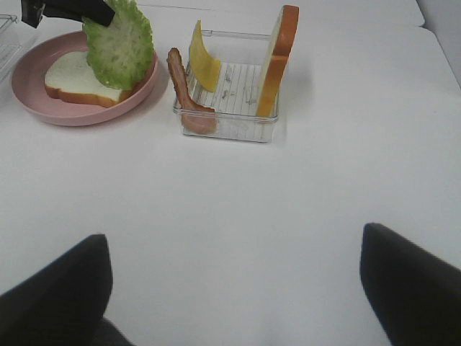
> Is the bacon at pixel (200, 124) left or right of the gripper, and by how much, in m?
left 0.032 m
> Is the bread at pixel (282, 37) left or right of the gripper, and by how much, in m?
right 0.066 m
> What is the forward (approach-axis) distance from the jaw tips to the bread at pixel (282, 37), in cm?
around 33.4 cm
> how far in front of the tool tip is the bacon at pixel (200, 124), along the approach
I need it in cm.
around 34.8 cm
